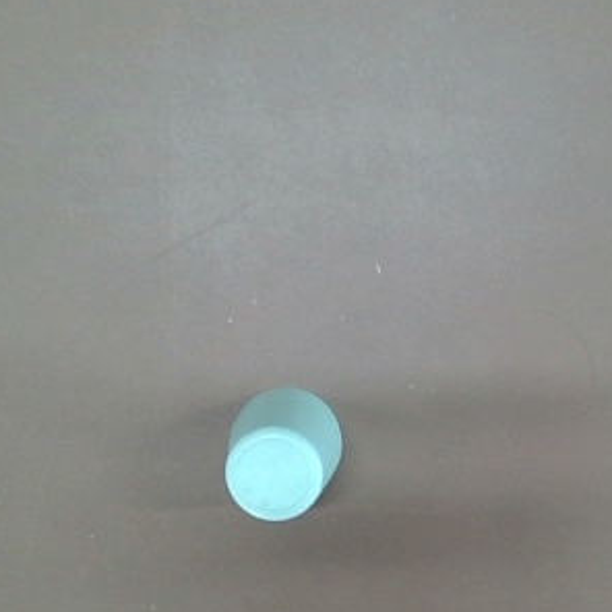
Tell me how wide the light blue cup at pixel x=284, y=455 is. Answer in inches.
The span of the light blue cup at pixel x=284, y=455 from edge to edge is 2.5 inches.
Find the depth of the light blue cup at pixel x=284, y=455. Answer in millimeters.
The distance from the camera to the light blue cup at pixel x=284, y=455 is 457 millimeters.
